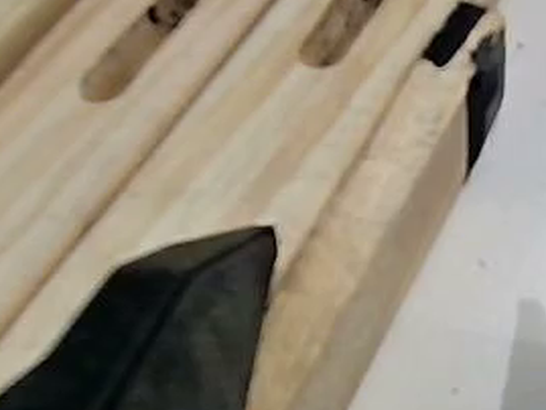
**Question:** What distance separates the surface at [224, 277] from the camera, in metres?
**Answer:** Roughly 0.084m.

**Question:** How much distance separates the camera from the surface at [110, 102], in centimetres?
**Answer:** Roughly 13.2cm.

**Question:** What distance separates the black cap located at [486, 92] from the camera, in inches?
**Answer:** Roughly 4.8in.

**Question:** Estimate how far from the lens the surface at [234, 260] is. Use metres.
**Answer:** Roughly 0.087m.

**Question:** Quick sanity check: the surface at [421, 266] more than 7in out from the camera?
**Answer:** No.

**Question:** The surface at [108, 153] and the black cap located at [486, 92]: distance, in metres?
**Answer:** Roughly 0.074m.

